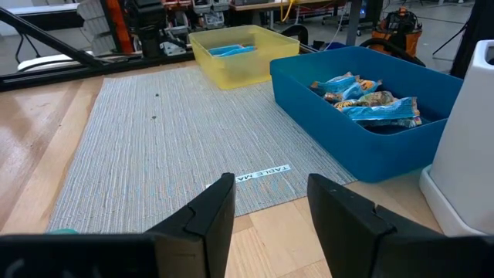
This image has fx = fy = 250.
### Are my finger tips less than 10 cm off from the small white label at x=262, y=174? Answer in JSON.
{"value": false}

